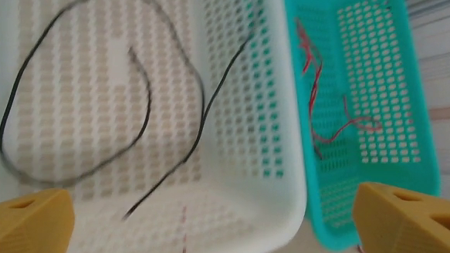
(1) How far must the arm move sideways so the gripper is aligned with the white basket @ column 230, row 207? Spell it out.
Solution: Right: two centimetres
(2) Estimate the distance from the camera to the white basket. Spell it out.
Solution: Twenty-eight centimetres
(3) In the gripper's frame of reference, is the white basket up or down from the jaws' axis, and how much? Spell it out.
Solution: Down: fifteen centimetres
